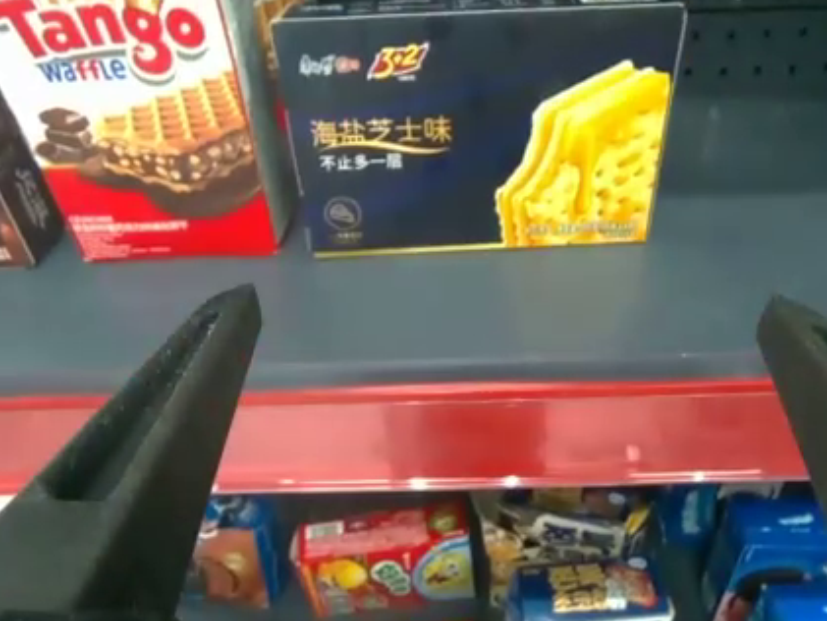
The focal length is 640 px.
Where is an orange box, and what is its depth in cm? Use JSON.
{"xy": [382, 559], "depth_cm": 51.5}
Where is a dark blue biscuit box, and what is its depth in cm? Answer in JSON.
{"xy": [590, 610], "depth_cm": 39.8}
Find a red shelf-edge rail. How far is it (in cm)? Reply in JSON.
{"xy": [439, 437], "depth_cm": 22.5}
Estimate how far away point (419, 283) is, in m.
0.265
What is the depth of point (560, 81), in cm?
24.2
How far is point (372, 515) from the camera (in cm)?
53.0
